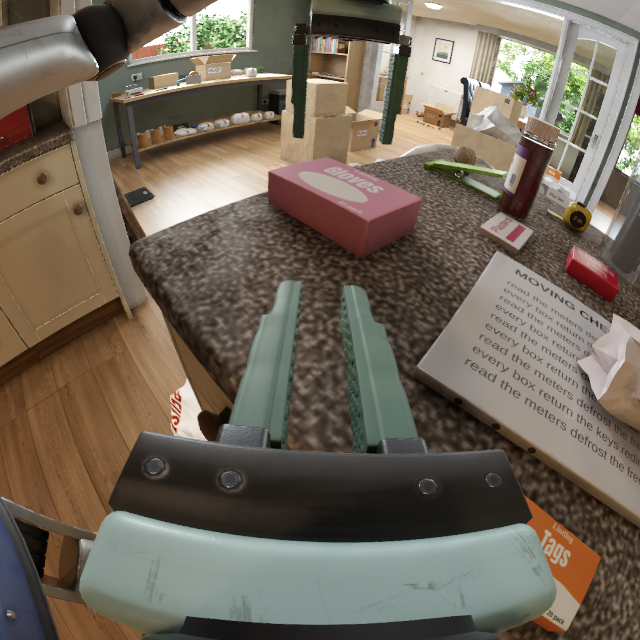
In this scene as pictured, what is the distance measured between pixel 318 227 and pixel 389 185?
9.2cm

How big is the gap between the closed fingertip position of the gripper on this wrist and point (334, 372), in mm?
58

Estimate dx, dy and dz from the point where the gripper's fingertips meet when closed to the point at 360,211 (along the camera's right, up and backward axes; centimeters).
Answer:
(3.4, 8.3, -10.5)

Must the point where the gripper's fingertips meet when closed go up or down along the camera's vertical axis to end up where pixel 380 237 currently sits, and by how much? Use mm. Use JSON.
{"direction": "up", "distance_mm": 65}

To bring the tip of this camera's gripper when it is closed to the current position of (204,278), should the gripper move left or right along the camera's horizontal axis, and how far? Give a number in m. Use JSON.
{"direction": "left", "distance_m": 0.095}

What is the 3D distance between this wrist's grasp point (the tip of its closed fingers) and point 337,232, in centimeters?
14.7

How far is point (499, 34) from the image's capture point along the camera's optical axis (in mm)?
3548

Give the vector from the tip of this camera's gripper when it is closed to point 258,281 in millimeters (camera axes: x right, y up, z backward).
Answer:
(-50, 20, -92)

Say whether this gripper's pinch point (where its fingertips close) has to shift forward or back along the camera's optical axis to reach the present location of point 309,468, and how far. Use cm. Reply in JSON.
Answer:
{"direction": "back", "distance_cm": 11.0}

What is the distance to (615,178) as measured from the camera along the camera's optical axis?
142.63 inches

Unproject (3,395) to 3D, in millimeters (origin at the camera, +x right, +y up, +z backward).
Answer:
(-1475, -352, -1001)

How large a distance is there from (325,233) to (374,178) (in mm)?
92

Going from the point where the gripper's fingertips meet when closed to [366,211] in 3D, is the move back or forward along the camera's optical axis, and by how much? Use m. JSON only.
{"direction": "forward", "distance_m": 0.106}

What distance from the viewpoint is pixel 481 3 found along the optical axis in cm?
243.5

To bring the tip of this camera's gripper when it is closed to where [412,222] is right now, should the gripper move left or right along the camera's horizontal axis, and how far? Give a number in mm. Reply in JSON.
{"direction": "right", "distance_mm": 95}

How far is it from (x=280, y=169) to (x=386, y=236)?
0.14 m

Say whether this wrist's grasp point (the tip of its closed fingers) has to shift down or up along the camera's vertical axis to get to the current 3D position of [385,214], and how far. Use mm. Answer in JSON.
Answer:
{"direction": "up", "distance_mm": 82}

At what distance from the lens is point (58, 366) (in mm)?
1164

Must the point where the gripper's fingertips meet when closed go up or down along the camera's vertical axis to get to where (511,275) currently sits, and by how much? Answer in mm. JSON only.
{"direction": "up", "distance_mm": 32}

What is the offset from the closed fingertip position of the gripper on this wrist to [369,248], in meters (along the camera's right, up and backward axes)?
(0.044, 0.053, -0.123)
